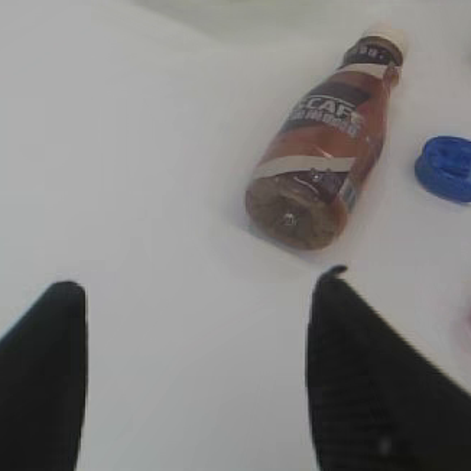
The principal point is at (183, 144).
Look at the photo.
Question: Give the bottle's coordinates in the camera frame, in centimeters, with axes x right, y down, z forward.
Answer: (6.9, 1.1, 37.1)

